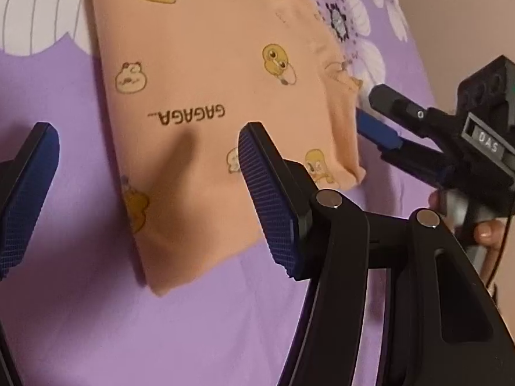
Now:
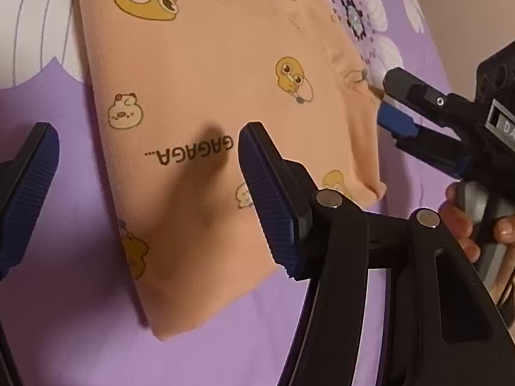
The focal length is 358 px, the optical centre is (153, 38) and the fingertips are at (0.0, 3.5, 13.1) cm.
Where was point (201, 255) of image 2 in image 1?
[195, 214]
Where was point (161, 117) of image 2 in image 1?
[162, 83]
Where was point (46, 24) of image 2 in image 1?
[60, 3]
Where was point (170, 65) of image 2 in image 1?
[171, 41]
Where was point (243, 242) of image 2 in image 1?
[233, 205]
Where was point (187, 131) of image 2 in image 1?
[185, 97]
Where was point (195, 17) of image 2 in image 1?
[192, 3]
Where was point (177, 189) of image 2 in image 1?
[175, 149]
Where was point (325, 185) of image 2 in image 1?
[310, 167]
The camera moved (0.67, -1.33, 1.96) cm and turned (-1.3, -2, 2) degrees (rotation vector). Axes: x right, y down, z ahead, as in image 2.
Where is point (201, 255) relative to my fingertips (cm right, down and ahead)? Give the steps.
Same point in image 1: (195, 214)
Lens distortion: too large to triangulate
Depth ≈ 11.4 cm
Right of the camera ≈ 1.8 cm
Down from the camera ≈ 8.0 cm
Offset = (right, down, depth) − fingertips = (1.8, 8.0, 11.4) − (0.0, 3.5, 13.1) = (1.8, 4.5, -1.7) cm
Between the fingers? no
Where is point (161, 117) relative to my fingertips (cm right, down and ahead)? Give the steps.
Same point in image 1: (162, 83)
Lens distortion: small
Without the rotation = (162, 83) rotated by (1.3, 2, -2) degrees = (176, 74)
Shift in y = 74 − 117 = -43 px
Pixels from centre = 74 − 38 = 36 px
Depth = (focal length × move down − pixels from centre × move ahead) / shift = (358 × (-1.33) − 36 × 1.96) / (-43) = (-476.14 − 70.56) / (-43) = -546.7 / (-43) = 12.7 cm
Right of the camera = (x − centre x) × depth / focal length = (161 − 153) × 12.7 / 358 = 0.3 cm
Down from the camera = (y − centre y) × depth / focal length = (117 − 38) × 12.7 / 358 = 2.8 cm
Offset = (right, down, depth) − fingertips = (0.3, 2.8, 12.7) − (0.0, 3.5, 13.1) = (0.3, -0.7, -0.4) cm
Between the fingers? yes
